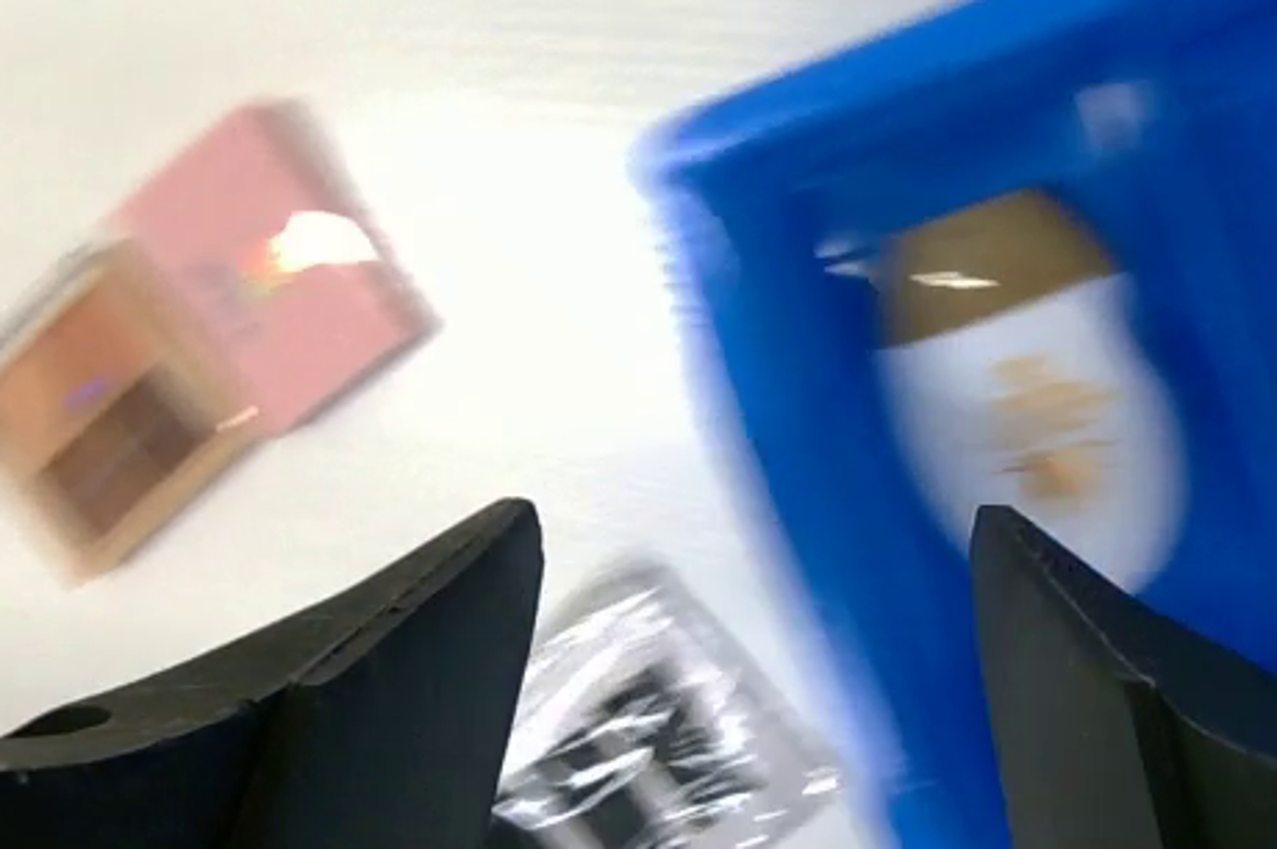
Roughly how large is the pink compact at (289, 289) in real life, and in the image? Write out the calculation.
True span ≈ 7.5 cm
Edges: (192, 148), (354, 383)
Apparent span = √((354 − 192)² + (383 − 148)²) = 285 px
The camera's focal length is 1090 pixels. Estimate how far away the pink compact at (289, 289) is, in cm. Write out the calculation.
Depth = focal length × true span / apparent span = 1090 × 7.5 / 285 = 28.7 cm
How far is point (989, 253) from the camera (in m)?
0.238
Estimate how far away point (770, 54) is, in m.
0.265
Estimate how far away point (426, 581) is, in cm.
10.9
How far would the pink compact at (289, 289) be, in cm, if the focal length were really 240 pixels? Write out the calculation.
Depth = focal length × true span / apparent span = 240 × 7.5 / 285 = 6.3 cm
